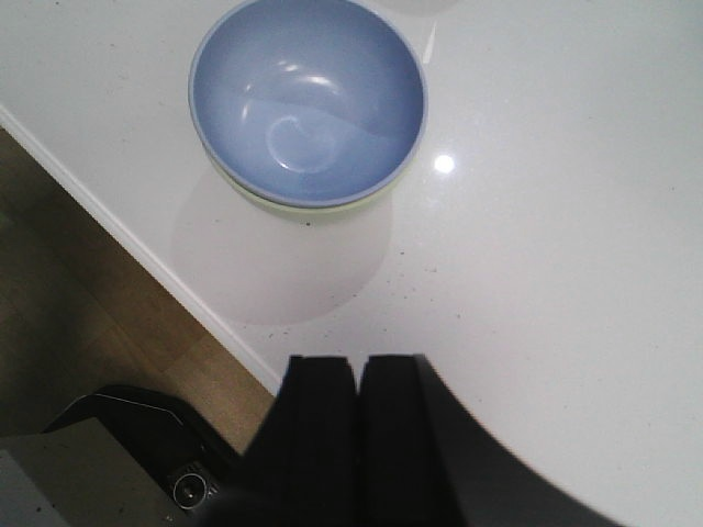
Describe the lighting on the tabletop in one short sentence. A bright spot of light reflects off the glossy white surface.
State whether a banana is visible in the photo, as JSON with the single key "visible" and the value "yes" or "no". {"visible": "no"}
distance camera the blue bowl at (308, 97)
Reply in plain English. It's roughly 367mm from the lens.
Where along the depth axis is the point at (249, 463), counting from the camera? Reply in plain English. The point at (249, 463) sits about 81mm away.
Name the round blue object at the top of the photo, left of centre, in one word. bowl
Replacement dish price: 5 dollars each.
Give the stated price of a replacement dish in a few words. 5 dollars each
